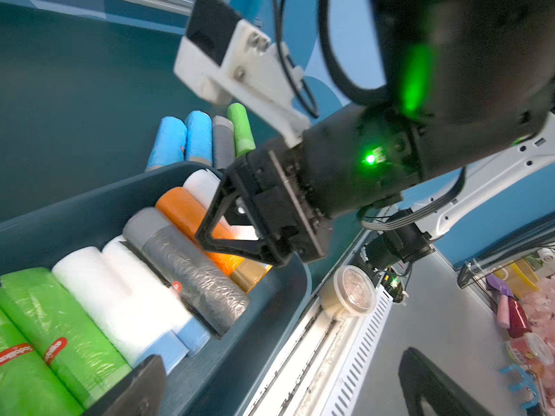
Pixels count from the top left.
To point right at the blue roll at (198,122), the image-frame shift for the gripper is up.
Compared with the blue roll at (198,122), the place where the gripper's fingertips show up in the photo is lower.
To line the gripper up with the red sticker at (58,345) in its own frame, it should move 178 mm to the left and 80 mm down.
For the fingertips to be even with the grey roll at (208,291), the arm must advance 114 mm.
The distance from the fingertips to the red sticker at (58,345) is 205 mm.
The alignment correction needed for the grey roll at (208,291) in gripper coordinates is 69 mm to the left and 72 mm down.
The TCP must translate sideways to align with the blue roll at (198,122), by 142 mm to the left.
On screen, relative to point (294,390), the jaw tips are higher.
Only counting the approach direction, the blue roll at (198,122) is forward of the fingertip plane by 385 mm.
